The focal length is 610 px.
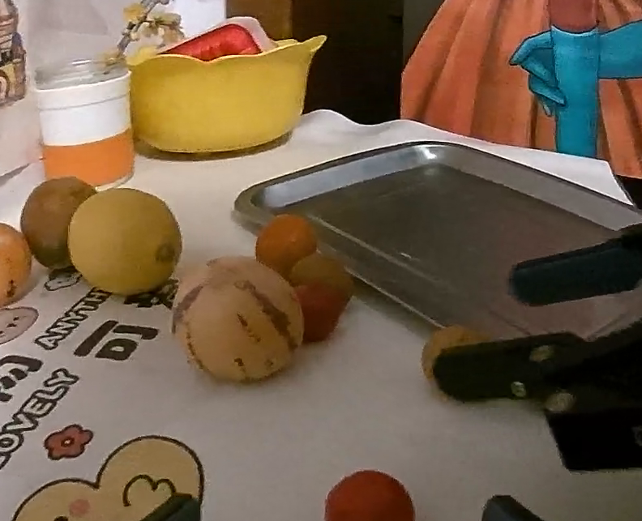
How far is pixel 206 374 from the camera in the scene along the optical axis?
238 mm

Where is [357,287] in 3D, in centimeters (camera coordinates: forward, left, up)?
(30.6, -1.8, -1.4)

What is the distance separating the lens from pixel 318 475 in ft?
0.609

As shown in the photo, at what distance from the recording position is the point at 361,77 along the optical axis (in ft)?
2.908

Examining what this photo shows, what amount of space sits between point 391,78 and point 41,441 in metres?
0.788

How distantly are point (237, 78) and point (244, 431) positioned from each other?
0.362 metres

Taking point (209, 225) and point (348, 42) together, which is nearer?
point (209, 225)

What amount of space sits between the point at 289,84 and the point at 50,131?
0.214 meters

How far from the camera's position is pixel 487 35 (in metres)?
0.817

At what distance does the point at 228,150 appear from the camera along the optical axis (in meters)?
0.551

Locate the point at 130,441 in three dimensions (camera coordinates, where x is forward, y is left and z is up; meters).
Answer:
(0.200, 0.069, -0.063)

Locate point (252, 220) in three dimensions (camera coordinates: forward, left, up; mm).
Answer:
(399, 45, 27)

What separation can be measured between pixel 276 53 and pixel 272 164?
0.100 meters

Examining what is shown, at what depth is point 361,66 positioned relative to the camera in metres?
0.878

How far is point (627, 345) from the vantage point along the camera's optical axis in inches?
5.14

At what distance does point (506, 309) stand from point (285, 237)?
0.116 metres

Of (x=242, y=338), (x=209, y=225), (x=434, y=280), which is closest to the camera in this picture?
(x=242, y=338)

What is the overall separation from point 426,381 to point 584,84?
74.7 cm

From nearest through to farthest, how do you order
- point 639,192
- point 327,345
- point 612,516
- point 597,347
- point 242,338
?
point 597,347 < point 612,516 < point 242,338 < point 327,345 < point 639,192

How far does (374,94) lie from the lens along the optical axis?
2.932 ft

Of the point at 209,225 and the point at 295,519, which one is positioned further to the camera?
the point at 209,225

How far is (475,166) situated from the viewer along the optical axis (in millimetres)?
460

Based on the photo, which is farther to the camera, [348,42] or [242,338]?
[348,42]
